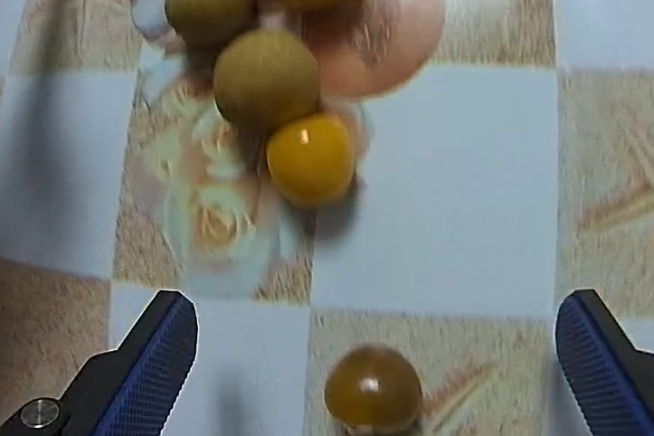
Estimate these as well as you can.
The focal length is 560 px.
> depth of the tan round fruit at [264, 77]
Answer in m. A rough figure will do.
Approximately 0.13 metres.
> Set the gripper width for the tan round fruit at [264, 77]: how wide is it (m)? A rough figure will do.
Approximately 0.03 metres.
